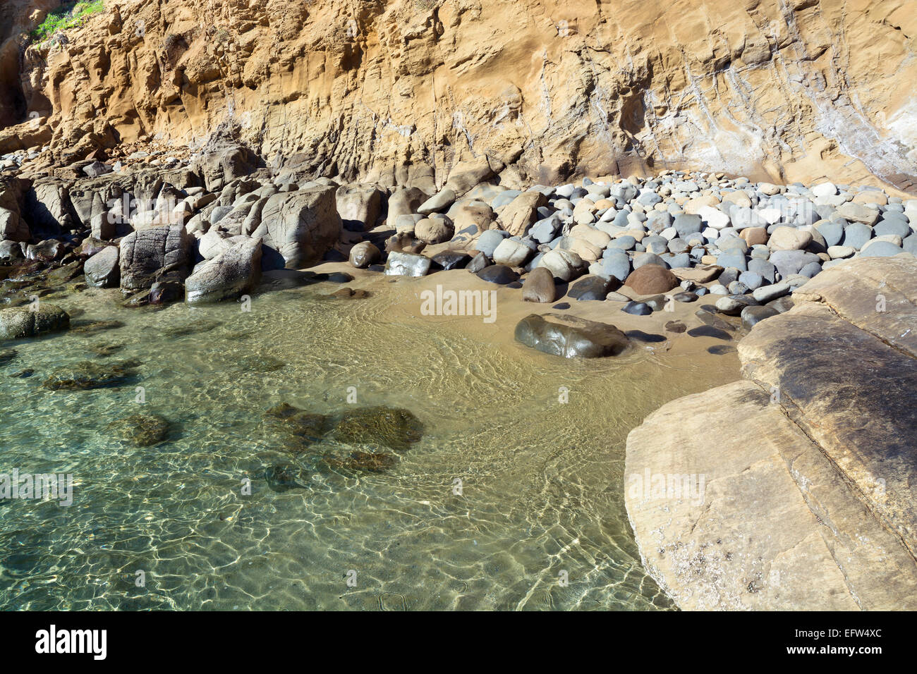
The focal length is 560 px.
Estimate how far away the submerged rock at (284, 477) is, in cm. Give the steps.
Edge pixels: (265, 474), (299, 474)
Real span ≈ 28.6 cm
Span in the image = 299 - 265 = 34 px
Distance = focal length × real span / span in the image = 560 × 28.6 / 34 = 471.1 cm
